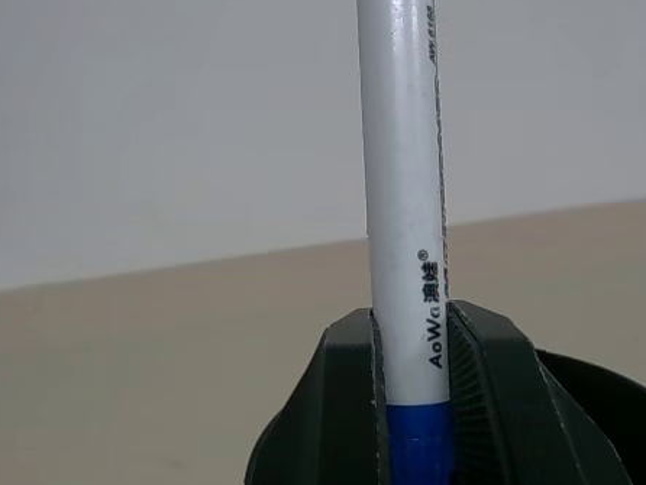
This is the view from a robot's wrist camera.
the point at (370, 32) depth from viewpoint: 9.0 cm
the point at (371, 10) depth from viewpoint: 9.0 cm
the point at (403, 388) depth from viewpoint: 8.5 cm
